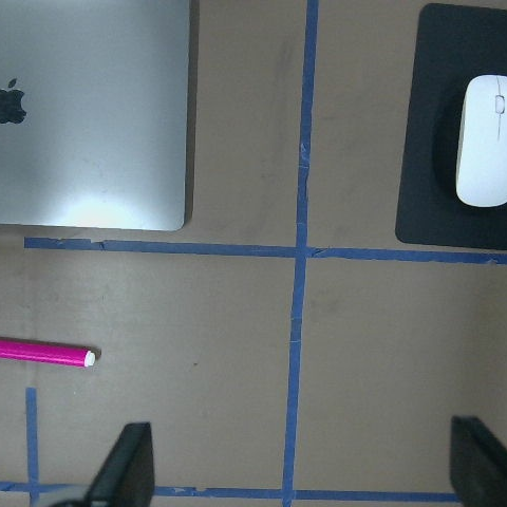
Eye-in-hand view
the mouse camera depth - 41 centimetres
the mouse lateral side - right
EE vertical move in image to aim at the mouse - up
